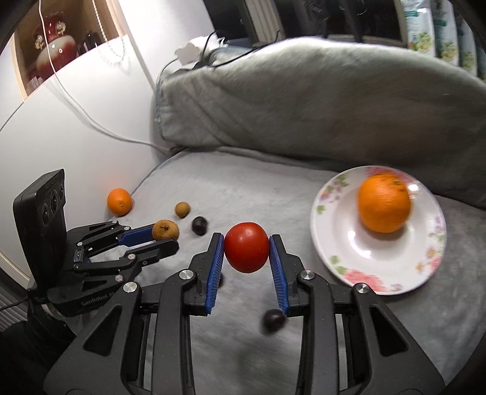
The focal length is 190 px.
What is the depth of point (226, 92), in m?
0.287
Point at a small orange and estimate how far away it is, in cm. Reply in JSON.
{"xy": [120, 203], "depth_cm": 35.4}
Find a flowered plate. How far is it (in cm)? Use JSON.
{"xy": [397, 262], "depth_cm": 14.5}
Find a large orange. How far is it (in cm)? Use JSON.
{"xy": [383, 199], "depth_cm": 15.5}
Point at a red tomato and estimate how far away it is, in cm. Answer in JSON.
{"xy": [247, 246], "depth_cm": 10.8}
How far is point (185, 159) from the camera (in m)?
0.454
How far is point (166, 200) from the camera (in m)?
0.357
